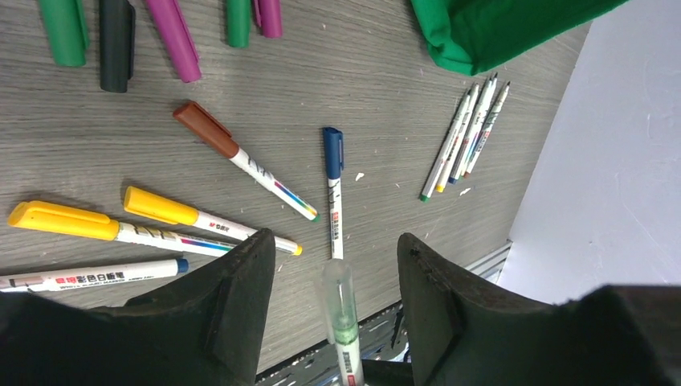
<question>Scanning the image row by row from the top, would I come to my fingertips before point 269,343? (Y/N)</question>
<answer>Y</answer>
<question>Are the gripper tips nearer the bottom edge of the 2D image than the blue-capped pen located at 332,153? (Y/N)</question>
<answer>Y</answer>
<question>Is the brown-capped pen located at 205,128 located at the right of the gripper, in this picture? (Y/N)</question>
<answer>N</answer>
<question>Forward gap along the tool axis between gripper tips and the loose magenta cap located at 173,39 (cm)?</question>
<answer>8.1</answer>
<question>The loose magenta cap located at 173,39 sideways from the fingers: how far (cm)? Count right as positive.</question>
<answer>-7.8</answer>
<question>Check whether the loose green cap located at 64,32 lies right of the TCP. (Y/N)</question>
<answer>N</answer>
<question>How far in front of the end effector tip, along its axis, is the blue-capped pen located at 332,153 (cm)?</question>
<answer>11.5</answer>
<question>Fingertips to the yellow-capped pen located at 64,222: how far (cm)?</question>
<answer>12.8</answer>
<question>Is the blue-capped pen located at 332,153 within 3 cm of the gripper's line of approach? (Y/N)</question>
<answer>N</answer>
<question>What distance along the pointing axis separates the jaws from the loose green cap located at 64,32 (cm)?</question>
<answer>5.5</answer>
